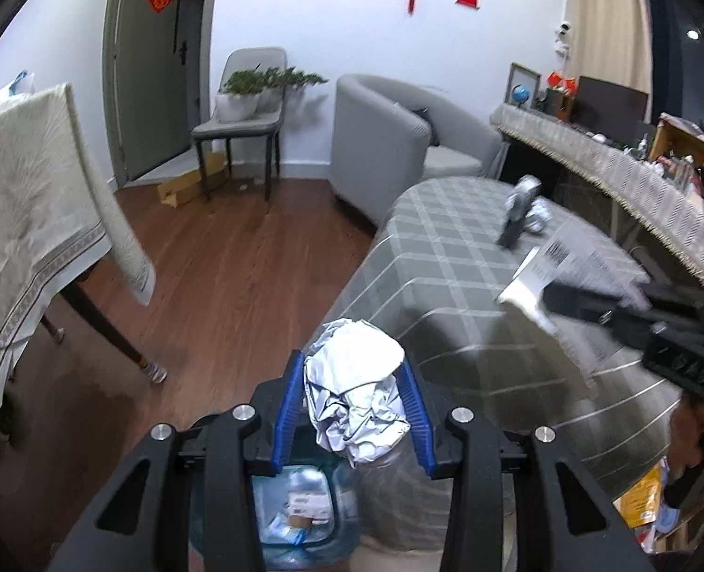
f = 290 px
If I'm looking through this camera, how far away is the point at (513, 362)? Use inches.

6.5

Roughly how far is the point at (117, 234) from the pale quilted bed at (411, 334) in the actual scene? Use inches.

not in frame

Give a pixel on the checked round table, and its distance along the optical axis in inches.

(452, 256), 10.0 inches

